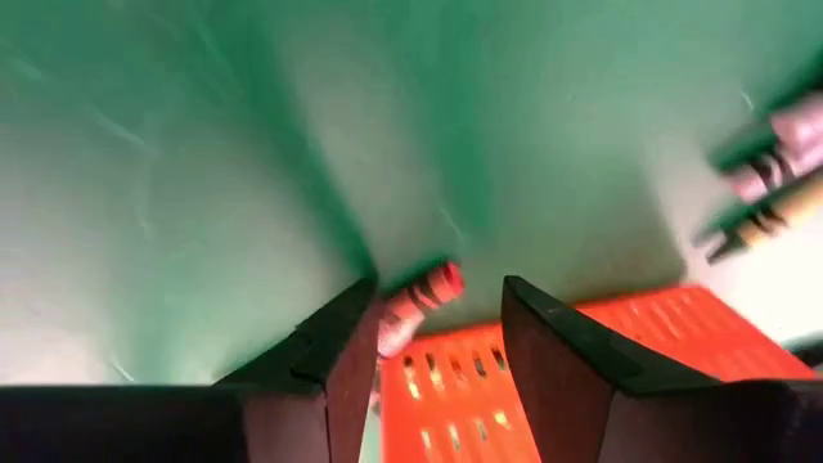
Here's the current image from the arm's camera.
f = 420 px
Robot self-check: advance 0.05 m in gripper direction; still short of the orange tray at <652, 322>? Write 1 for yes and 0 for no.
0

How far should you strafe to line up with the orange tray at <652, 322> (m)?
0.075 right

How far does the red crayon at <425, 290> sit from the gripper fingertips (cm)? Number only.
0.7

